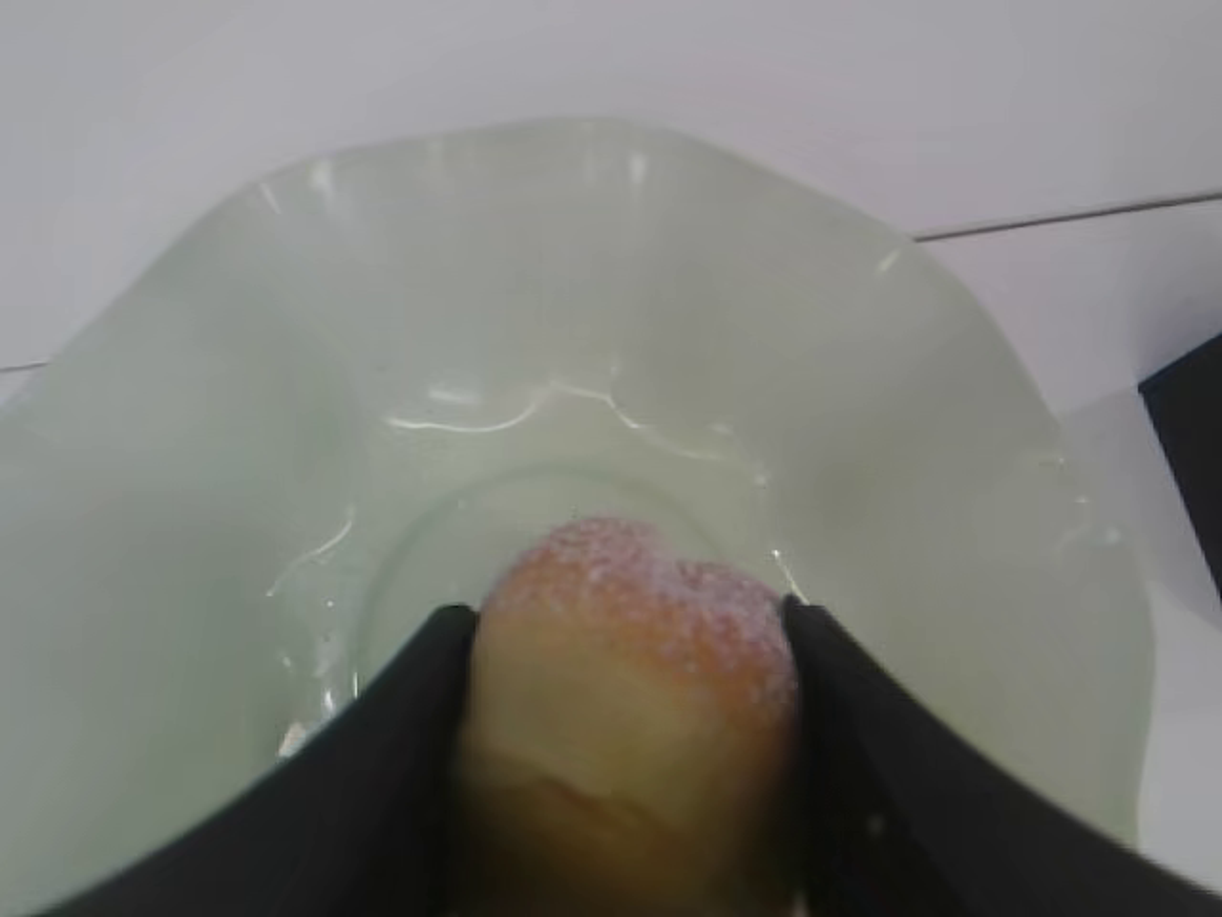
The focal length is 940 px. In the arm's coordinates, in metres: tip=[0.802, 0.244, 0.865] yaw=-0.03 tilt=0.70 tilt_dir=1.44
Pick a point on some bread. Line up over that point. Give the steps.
Bread: pixel (631, 709)
Where the gripper would land: (630, 674)
Error right in the picture ≈ -0.003 m
Error up in the picture ≈ -0.005 m
Picture right, in the arm's axes = (cos(yaw), sin(yaw)) = (cos(-0.03), sin(-0.03)) = (1.000, -0.030)
Picture up, in the arm's axes = (-sin(yaw), cos(yaw)) = (0.030, 1.000)
Move = error right × picture right + error up × picture up = -0.003 × (1.000, -0.030) + (-0.005) × (0.030, 1.000) = (-0.003, -0.005) m
Target = tip + move = (0.802, 0.244) + (-0.003, -0.005) = (0.799, 0.239) m
Distance to move = √((-0.003)² + (-0.005)²) = 0.006 m
Lined up before moving (within 0.02 m)? 0.006 < 0.02, so yes
